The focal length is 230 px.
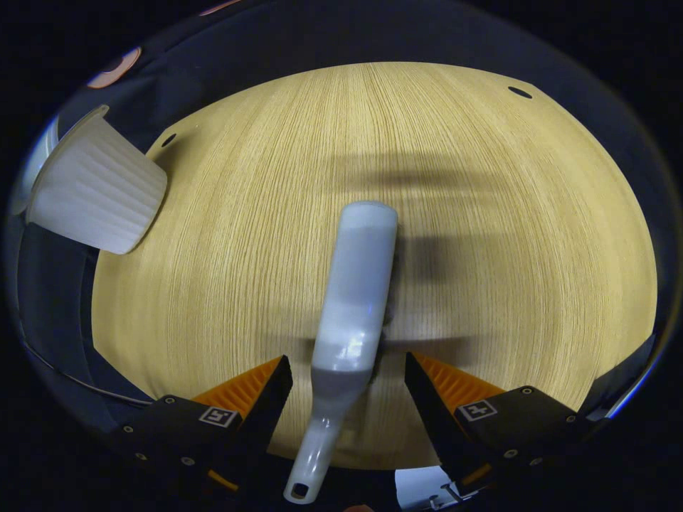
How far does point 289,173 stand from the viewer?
0.643 ft

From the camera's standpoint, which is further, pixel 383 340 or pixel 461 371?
pixel 383 340

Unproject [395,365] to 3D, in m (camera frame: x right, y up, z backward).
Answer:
(0.037, -0.083, -0.133)

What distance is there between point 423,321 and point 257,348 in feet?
0.407

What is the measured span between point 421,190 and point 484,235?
0.063 m

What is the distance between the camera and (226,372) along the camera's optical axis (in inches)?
5.97

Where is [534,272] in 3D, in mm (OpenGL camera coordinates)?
(148, -13, -128)

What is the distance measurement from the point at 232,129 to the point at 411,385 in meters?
0.387

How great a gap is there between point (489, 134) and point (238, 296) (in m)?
0.304

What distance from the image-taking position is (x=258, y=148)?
0.219 metres

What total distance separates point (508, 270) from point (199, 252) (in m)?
0.265

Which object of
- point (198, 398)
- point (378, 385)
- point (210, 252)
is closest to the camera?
point (198, 398)

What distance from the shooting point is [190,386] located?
0.152 metres

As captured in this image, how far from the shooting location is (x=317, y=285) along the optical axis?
6.22 inches

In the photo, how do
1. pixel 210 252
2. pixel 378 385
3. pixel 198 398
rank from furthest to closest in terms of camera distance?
1. pixel 210 252
2. pixel 378 385
3. pixel 198 398

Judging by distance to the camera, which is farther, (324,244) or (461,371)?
(324,244)

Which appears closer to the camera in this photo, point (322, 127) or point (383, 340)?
point (383, 340)

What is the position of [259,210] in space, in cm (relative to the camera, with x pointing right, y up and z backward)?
(-7.2, 4.6, -18.9)

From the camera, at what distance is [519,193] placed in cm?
14.8

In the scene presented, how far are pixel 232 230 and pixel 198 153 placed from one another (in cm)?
19.5

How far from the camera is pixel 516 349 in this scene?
11.5cm

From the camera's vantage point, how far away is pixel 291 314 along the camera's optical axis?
15.5cm

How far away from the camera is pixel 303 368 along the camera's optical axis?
0.142 meters
